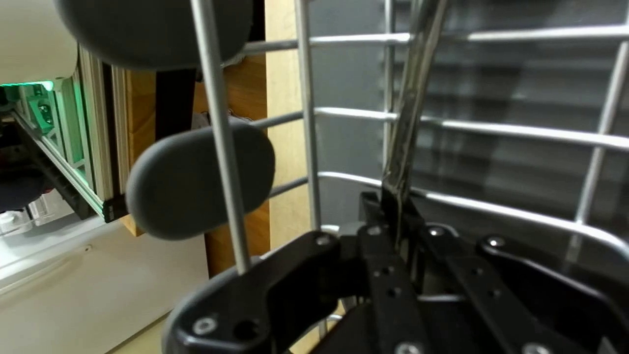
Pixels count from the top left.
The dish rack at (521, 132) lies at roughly 0.142 meters from the camera.
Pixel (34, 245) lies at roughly 1.634 meters from the camera.
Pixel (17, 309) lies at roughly 1.573 meters from the camera.
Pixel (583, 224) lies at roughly 0.140 meters from the camera.
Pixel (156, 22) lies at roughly 0.100 meters from the camera.
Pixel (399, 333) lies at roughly 0.073 meters from the camera.
